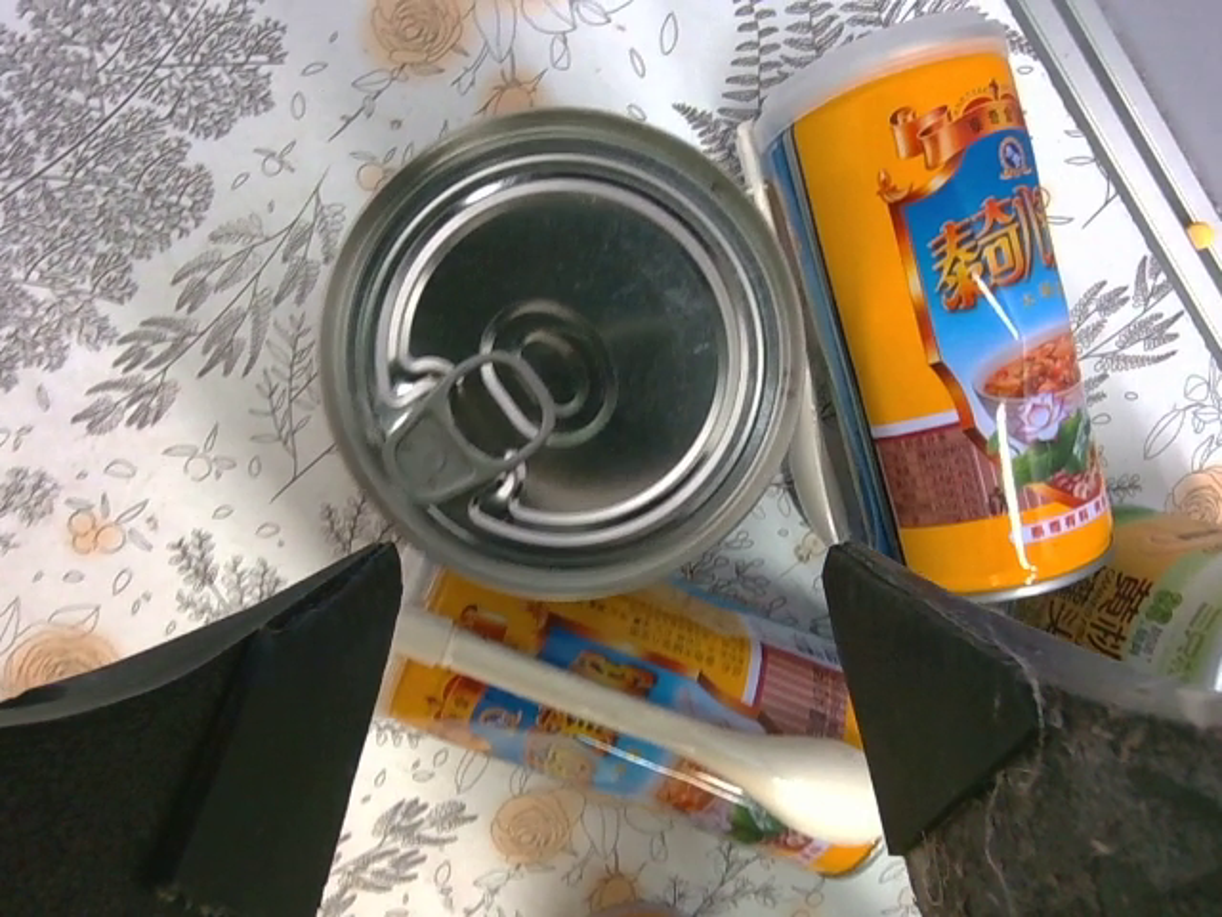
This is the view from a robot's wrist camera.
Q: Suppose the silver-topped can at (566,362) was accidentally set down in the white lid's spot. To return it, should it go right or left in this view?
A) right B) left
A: B
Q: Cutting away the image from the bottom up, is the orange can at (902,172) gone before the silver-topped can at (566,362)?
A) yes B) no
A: B
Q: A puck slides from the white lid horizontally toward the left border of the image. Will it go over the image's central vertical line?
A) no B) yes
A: B
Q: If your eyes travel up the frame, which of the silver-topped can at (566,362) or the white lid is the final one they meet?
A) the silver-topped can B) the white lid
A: B
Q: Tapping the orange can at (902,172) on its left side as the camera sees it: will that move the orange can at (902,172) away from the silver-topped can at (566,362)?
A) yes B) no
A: A
